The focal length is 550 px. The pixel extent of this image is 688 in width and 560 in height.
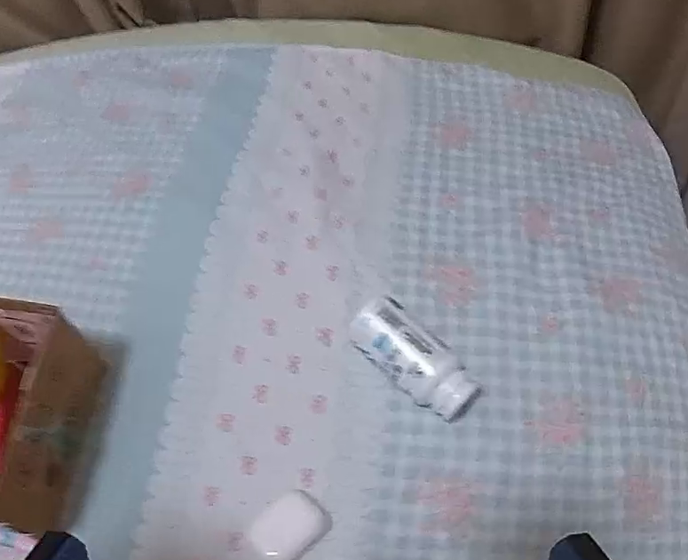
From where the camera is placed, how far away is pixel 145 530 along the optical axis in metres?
0.367

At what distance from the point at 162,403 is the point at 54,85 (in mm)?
572

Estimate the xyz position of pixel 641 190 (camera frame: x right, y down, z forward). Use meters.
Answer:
(0.346, -0.118, 0.567)

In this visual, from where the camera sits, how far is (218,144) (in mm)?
603

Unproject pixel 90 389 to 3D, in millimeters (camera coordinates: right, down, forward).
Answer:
(-215, 87, 421)

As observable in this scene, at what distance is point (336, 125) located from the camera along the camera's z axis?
613mm

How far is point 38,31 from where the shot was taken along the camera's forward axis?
835 millimetres

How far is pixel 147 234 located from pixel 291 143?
0.612ft

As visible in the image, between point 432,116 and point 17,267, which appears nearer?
point 17,267

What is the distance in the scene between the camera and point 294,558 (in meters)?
0.355

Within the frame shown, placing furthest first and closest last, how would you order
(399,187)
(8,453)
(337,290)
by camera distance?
(399,187) > (337,290) > (8,453)

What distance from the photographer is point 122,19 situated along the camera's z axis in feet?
2.723

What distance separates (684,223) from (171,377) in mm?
580

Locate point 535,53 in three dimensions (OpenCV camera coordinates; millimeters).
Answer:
(279, -341, 719)

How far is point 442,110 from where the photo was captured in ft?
2.051

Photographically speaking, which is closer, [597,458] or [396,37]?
[597,458]

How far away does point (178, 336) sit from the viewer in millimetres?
465

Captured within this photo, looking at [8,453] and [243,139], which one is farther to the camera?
[243,139]

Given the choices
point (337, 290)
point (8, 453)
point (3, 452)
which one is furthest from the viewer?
point (337, 290)

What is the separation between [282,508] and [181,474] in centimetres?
8.8

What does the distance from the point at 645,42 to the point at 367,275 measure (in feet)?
2.119

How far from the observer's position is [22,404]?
0.327 metres

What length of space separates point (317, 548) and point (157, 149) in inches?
18.62
